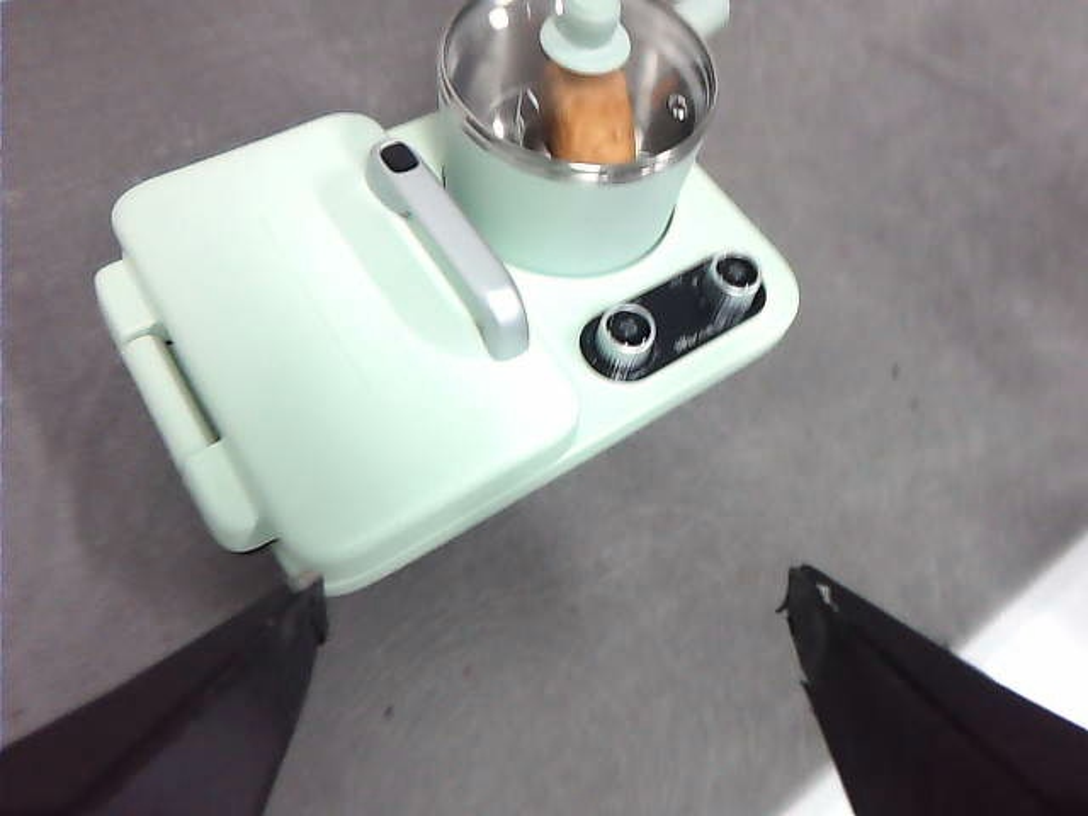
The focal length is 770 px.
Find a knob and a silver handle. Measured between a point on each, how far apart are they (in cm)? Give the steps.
Knob: at (731, 279), depth ≈ 46.9 cm
Silver handle: at (405, 186), depth ≈ 40.3 cm
Offset across the image ≈ 18.9 cm
Depth offset = 46.9 - 40.3 = 6.6 cm
Distance = √(offset across the image² + depth offset²) = √(18.9² + 6.6²) = 20.0 cm
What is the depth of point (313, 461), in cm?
36.9
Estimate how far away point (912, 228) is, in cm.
61.0
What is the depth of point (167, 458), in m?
0.45
